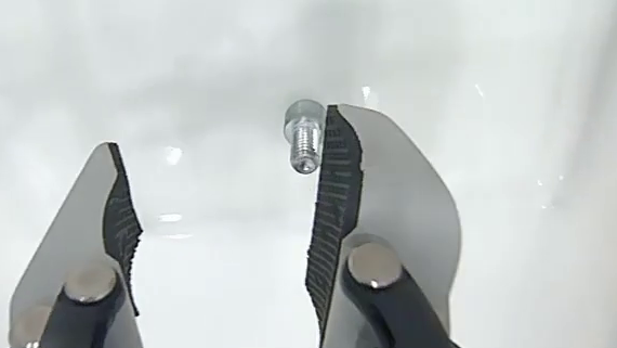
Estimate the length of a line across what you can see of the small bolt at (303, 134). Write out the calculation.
Real size ≈ 2.1 cm
Endpoints: (299, 174), (307, 98)
Apparent size = √((307 − 299)² + (174 − 98)²) = 76 px
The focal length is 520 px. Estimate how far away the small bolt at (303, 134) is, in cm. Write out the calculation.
Depth = focal length × real size / apparent size = 520 × 2.1 / 76 = 14.4 cm
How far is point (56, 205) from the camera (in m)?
0.182
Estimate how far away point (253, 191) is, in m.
0.172
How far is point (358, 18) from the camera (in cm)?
12.9
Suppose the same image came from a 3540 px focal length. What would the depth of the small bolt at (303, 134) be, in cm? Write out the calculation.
Depth = focal length × real size / apparent size = 3540 × 2.1 / 76 = 97.8 cm
